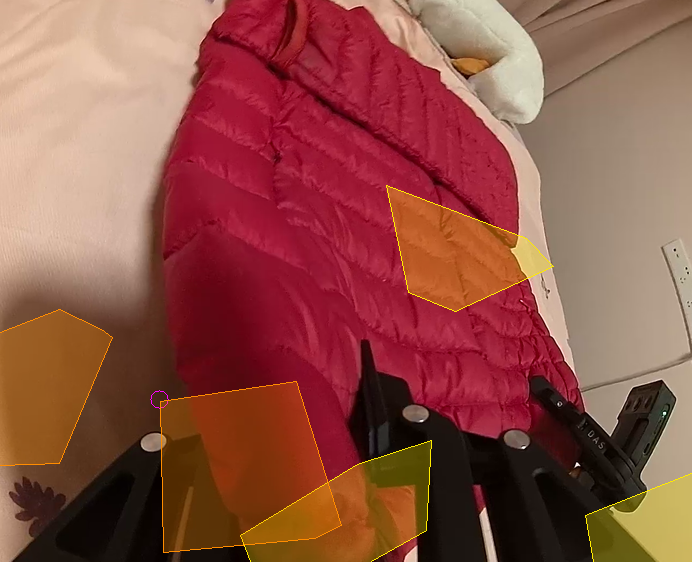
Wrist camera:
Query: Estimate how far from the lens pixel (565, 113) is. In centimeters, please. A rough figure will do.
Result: 117 cm
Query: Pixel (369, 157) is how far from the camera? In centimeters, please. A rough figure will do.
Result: 22 cm
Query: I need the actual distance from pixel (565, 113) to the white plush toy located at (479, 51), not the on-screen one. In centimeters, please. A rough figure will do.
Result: 96 cm
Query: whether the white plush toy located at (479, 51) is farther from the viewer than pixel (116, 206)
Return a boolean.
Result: true
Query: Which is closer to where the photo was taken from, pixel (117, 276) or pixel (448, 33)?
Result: pixel (117, 276)
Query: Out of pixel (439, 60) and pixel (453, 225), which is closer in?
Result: pixel (453, 225)
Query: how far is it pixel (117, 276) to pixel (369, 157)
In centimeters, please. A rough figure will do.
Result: 18 cm
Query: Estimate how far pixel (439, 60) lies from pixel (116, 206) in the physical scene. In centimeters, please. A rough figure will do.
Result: 61 cm
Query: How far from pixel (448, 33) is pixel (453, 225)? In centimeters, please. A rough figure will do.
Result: 63 cm
